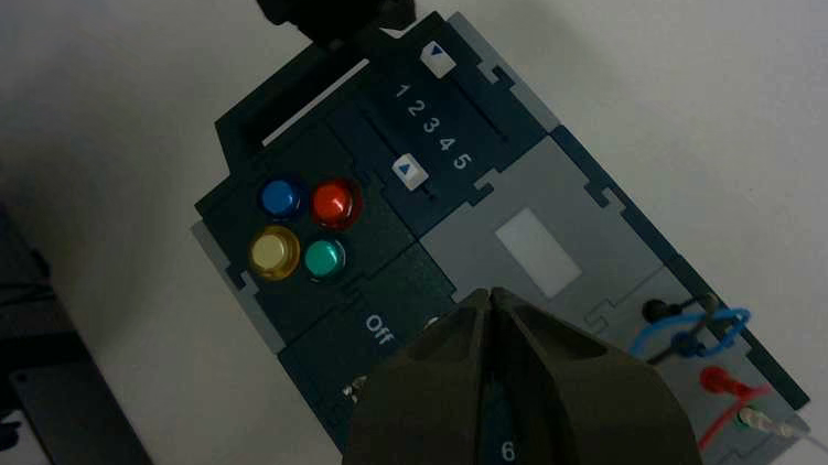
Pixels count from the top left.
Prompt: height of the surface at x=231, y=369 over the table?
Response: 0 cm.

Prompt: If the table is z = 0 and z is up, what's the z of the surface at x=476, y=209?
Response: 9 cm.

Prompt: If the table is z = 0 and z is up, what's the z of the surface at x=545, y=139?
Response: 9 cm.

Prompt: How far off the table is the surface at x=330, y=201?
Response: 9 cm.

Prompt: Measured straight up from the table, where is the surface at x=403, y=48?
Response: 9 cm.

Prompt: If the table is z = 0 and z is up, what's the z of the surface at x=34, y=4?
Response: 0 cm.

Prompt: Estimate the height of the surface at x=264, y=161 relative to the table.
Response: 9 cm.

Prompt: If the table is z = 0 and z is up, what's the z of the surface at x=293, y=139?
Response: 9 cm.

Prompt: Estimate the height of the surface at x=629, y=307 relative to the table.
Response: 9 cm.

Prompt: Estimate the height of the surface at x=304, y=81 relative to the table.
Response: 8 cm.

